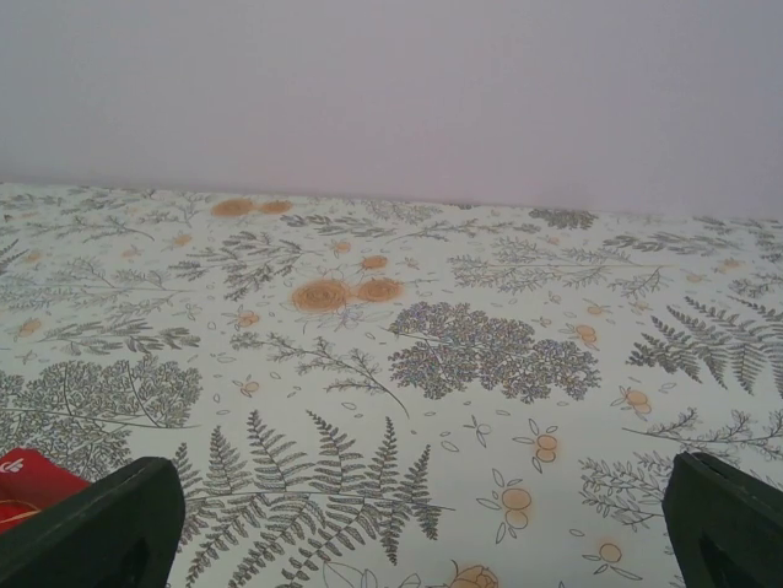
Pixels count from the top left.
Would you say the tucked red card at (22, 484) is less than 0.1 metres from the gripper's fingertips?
No.

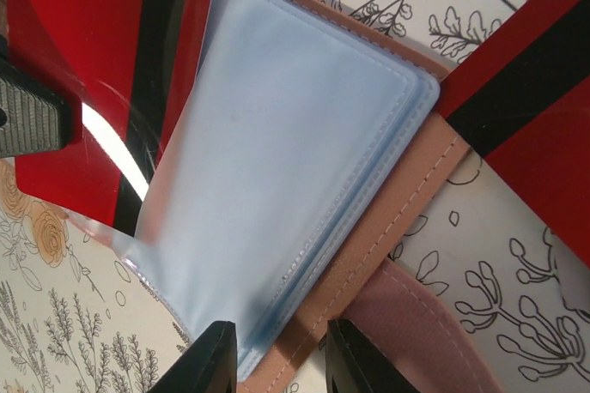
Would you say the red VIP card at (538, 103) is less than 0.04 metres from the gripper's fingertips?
No.

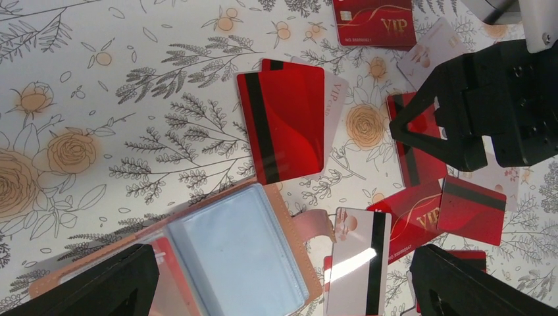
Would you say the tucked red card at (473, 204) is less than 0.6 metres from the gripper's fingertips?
Yes.

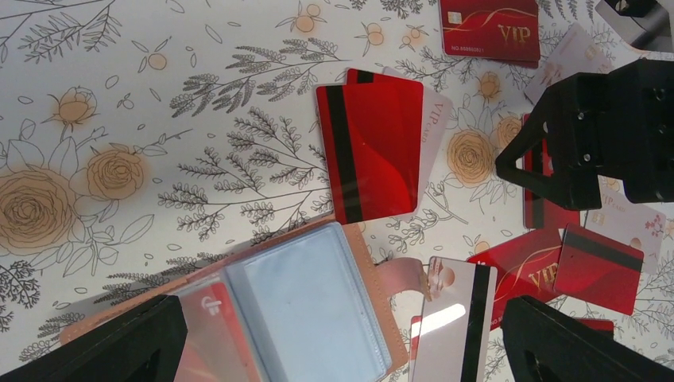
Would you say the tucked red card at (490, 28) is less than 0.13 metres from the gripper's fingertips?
No.

